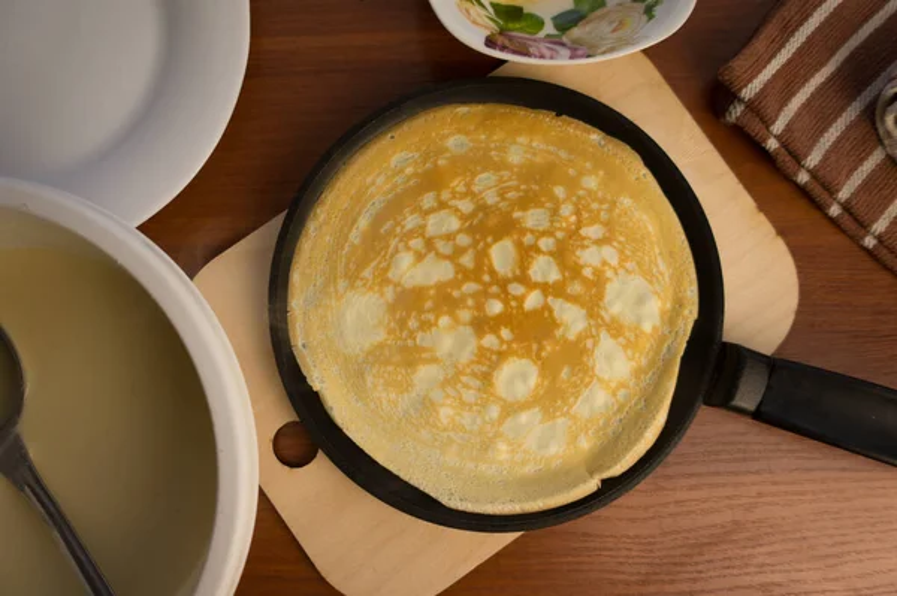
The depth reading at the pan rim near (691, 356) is 495mm.
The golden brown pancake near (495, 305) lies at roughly 481mm from the camera.
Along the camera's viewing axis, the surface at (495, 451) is 493mm out.
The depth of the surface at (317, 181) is 488mm.
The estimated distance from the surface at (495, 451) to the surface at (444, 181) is 134mm.
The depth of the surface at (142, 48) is 479mm.
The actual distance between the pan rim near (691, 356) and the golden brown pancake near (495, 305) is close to 100mm.
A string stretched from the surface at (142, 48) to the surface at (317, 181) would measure 103mm.
